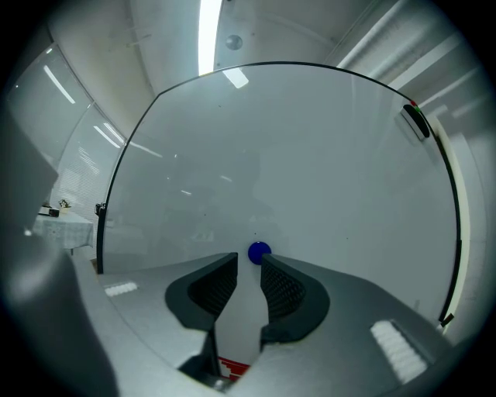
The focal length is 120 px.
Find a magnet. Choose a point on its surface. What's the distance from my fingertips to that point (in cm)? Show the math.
Where the fingertips would meet: at (242, 250), depth ~ 10.7 cm
Magnet: at (259, 252), depth ~ 14.4 cm
Forward = object depth - fingertip depth = 14.4 - 10.7 = 3.7 cm
Right of the fingertips ~ 1.9 cm
Down from the fingertips ~ 2.1 cm
Distance = sqrt(forward**2 + right**2 + down**2) = sqrt(3.7**2 + 1.9**2 + 2.1**2) = 4.7 cm
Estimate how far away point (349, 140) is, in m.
0.16
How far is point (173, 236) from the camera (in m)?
0.18
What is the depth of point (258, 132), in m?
0.20
